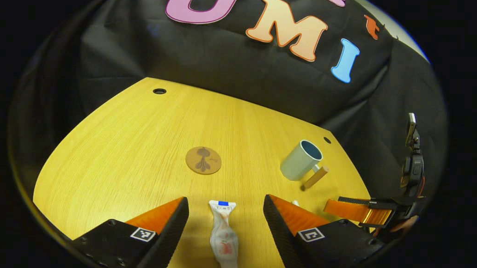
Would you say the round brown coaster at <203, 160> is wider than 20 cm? no
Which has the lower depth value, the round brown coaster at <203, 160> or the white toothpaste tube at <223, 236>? white toothpaste tube
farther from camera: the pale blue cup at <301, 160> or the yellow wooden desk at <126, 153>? pale blue cup
